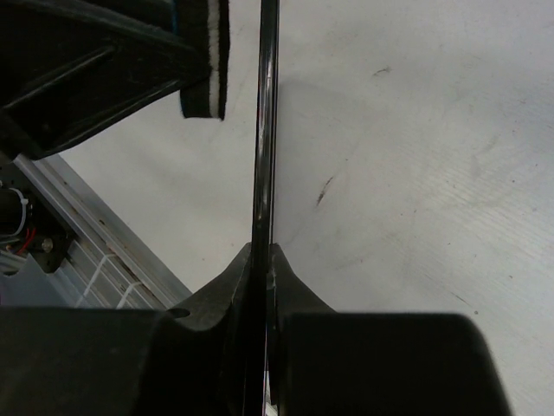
Which one is more in the foreground, the point at column 51, row 385 or the point at column 396, row 143?
=> point at column 51, row 385
Which one is more in the foreground, the point at column 153, row 256 or the point at column 324, row 44?
=> point at column 324, row 44
Which one is more in the foreground, the point at column 66, row 22 or the point at column 481, row 331?
=> point at column 66, row 22
Distance of the point at column 438, row 220 from the lens, in inches?
=> 10.2
In three-dimensional space, how far apart are the point at column 438, row 220 and the point at column 66, row 22, in inches?
=> 10.0
Measure how far the point at column 324, row 44 and the point at column 51, row 385 are from each other. Use inches.
=> 13.0
